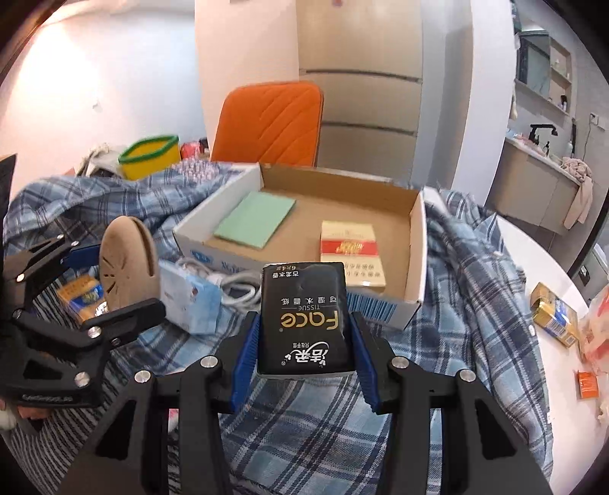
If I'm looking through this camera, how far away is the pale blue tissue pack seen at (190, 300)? Depth: 16.5 centimeters.
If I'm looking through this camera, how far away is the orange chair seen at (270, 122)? Depth: 47.9 centimeters.
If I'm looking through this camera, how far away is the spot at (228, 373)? Depth: 7.4 centimeters.
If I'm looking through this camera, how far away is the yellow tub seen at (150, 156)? Depth: 35.1 centimeters.
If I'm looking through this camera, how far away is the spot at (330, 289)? Depth: 12.2 centimeters.
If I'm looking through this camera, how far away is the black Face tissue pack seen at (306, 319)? Depth: 11.3 centimeters.
